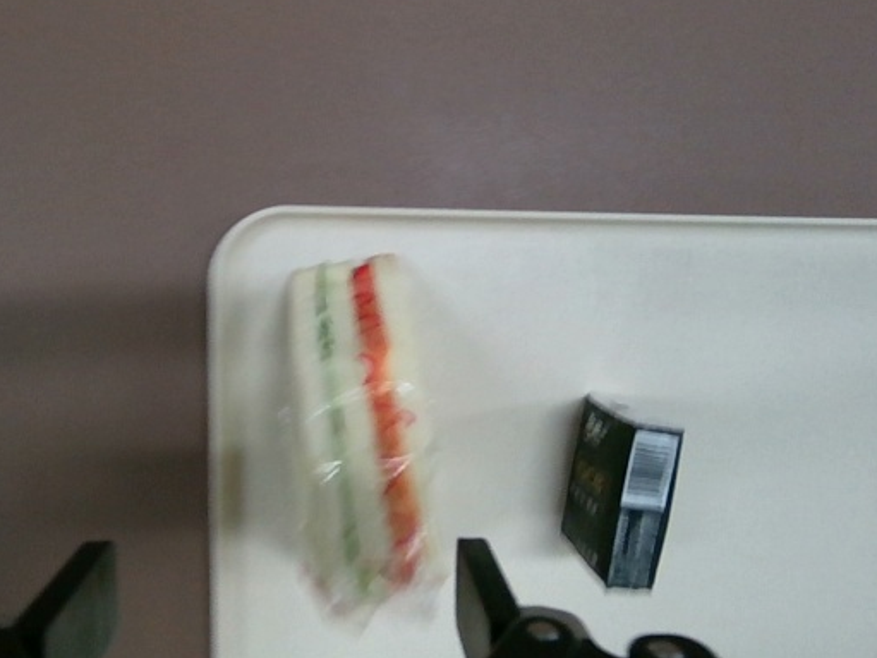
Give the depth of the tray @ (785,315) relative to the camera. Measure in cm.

around 33.8 cm

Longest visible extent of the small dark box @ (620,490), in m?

around 0.073 m

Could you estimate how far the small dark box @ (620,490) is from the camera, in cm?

around 28.6 cm

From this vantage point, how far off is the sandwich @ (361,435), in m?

around 0.238 m

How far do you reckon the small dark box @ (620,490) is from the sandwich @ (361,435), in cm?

around 12.5 cm

